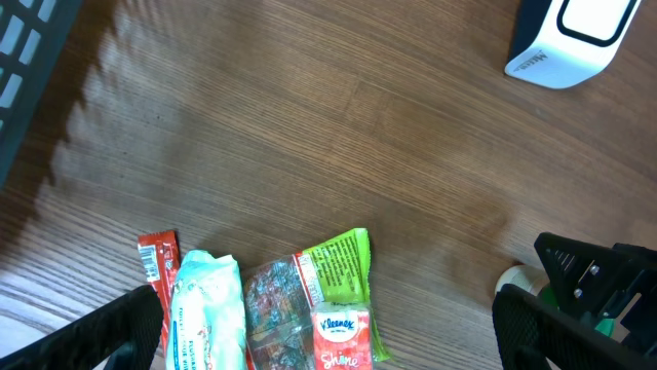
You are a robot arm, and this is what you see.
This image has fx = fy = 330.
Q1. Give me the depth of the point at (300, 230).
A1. 33.9 centimetres

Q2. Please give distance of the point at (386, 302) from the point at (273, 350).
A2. 12.5 centimetres

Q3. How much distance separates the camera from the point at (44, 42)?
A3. 27.1 centimetres

